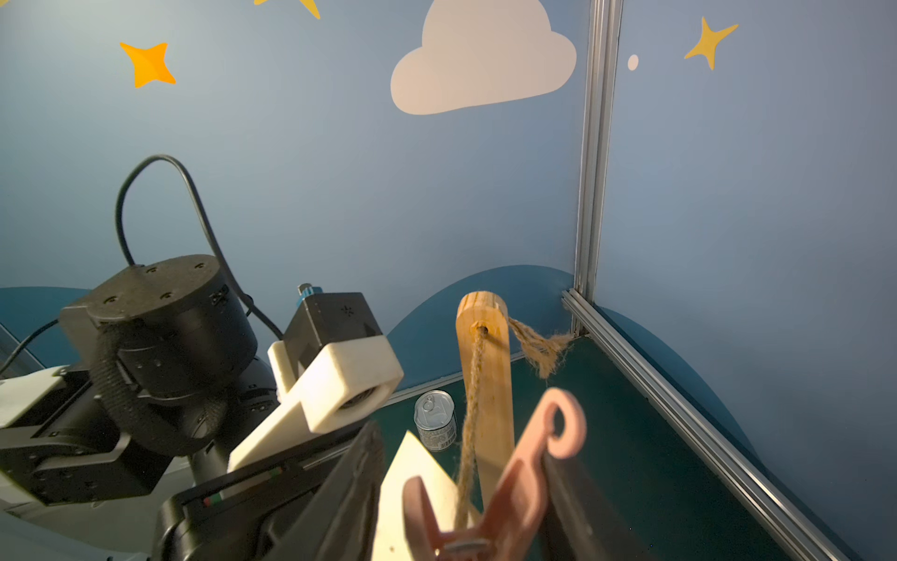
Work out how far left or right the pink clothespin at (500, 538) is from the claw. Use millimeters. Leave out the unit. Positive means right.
+13
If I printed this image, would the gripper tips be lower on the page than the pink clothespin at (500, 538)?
no
